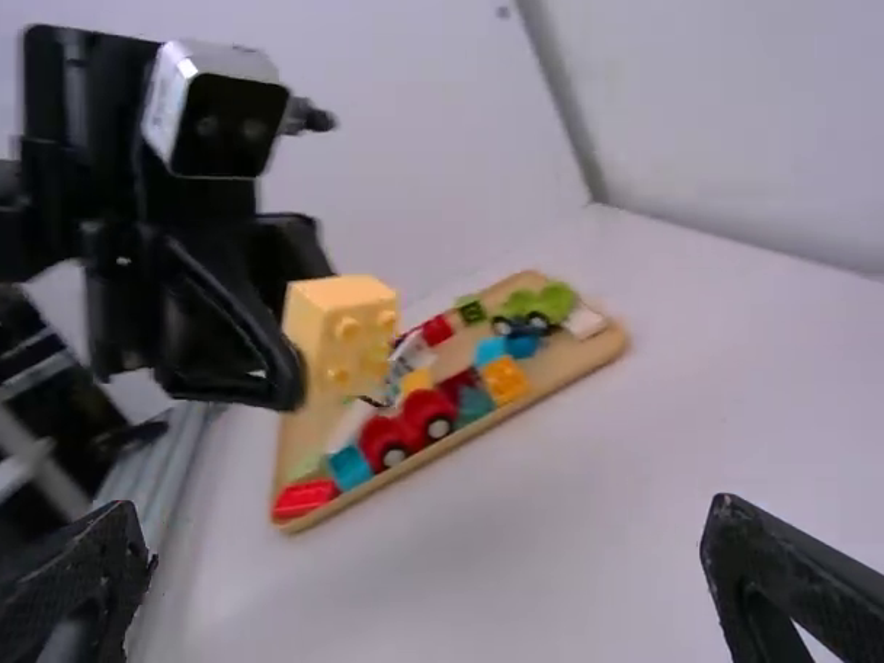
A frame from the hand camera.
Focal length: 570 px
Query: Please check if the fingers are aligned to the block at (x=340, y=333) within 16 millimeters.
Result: no
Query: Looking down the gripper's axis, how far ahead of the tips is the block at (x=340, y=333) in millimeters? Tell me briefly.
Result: 90 millimeters or so.
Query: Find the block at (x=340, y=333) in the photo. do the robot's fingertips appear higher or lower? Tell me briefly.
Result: The robot's fingertips are lower in the photo.
